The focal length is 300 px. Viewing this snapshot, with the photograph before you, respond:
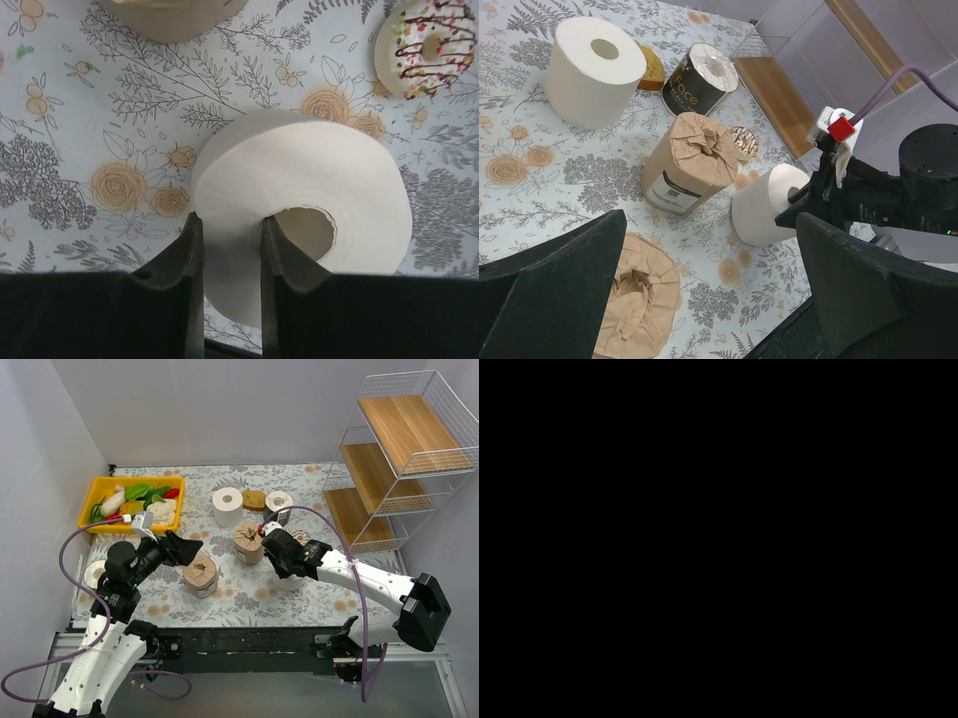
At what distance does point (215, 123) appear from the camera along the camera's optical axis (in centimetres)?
22.4

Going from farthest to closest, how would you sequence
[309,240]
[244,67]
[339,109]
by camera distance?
[339,109] > [244,67] > [309,240]

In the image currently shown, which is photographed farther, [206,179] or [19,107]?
[19,107]

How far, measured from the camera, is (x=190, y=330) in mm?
72

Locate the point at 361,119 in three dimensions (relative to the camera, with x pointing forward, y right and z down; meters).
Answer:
(0.242, 0.101, -0.052)

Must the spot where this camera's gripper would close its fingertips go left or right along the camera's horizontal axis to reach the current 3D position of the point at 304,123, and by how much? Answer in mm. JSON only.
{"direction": "right", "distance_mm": 28}

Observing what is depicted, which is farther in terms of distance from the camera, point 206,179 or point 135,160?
point 135,160

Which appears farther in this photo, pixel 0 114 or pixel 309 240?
pixel 0 114

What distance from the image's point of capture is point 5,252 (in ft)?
0.754

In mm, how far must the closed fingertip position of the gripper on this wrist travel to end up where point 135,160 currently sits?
113

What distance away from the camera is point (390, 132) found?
0.816ft

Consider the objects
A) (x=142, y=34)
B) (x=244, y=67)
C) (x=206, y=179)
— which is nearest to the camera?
(x=206, y=179)

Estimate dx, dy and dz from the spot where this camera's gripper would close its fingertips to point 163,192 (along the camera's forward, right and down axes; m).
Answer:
(0.085, -0.059, -0.011)

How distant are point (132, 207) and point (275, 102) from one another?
0.140 meters

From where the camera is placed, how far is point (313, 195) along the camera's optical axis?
0.434 ft

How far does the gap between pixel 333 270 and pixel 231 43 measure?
165 mm

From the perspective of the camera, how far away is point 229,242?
0.137 meters

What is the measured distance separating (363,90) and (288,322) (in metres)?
0.220

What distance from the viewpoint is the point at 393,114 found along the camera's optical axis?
0.801ft

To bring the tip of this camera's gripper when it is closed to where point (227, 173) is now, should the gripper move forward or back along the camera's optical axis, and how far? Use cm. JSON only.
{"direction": "back", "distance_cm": 2.3}

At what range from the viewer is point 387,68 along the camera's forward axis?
209mm

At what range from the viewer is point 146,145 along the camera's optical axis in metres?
0.221

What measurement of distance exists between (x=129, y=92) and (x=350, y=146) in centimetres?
15.8

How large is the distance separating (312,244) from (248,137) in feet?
0.214

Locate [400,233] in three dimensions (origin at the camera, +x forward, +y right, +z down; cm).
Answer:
(14.3, 7.9, 2.5)

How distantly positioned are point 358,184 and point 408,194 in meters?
0.175

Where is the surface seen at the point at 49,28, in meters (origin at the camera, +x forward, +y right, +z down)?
(0.189, -0.123, -0.100)
